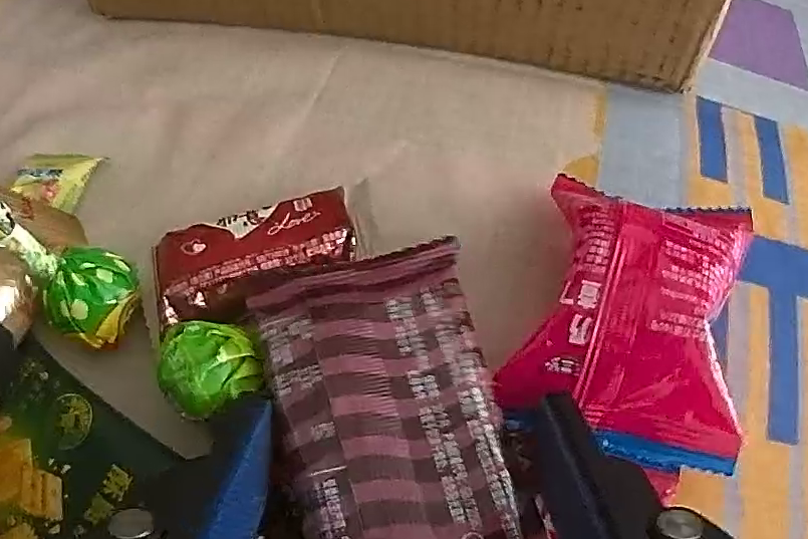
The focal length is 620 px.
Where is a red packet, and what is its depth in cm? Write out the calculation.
Location: (256, 241)
Edges: (155, 285), (355, 230)
Apparent size = sqrt((355 - 155)^2 + (285 - 230)^2) = 207 px
Physical size ≈ 5.0 cm
Depth = focal length * physical size / apparent size = 620 * 5.0 / 207 = 15.0 cm
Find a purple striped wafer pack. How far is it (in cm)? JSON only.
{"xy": [407, 452], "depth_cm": 10.7}
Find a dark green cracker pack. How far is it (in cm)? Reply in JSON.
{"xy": [45, 452], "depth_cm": 11.8}
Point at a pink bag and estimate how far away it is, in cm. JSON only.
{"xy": [637, 311], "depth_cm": 11.9}
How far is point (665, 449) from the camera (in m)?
0.114
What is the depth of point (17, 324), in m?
0.132
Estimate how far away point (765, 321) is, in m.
0.147
